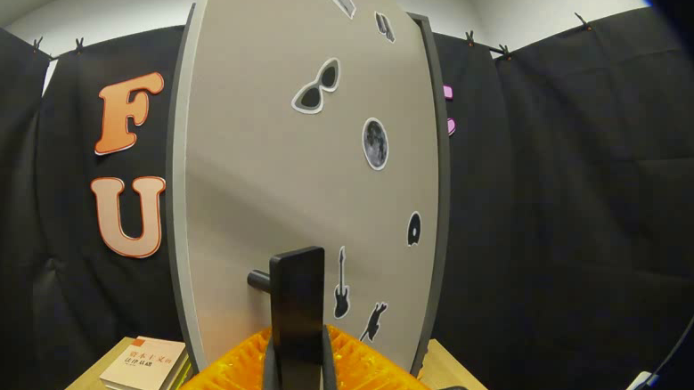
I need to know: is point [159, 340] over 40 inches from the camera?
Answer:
no
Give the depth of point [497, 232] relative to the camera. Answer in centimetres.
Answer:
roughly 102.2 centimetres
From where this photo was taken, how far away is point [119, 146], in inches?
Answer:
roughly 29.3 inches
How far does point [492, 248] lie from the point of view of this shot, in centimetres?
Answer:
roughly 101.5 centimetres
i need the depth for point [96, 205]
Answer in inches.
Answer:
roughly 28.7 inches
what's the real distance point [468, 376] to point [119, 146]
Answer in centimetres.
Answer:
roughly 135.8 centimetres
